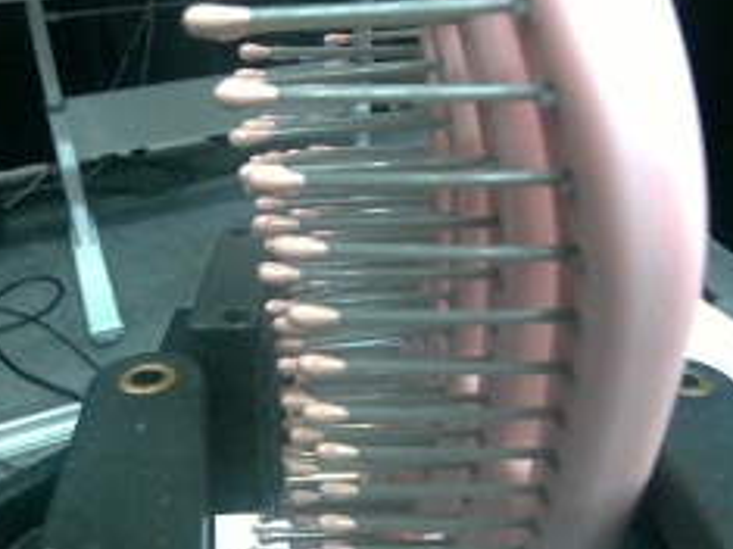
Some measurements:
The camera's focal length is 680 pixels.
Checking: how far is the brush at x=591, y=188 from my camera right now?

0.2 ft

From this vantage point, how far off is the surface at x=113, y=272?

5.2 ft

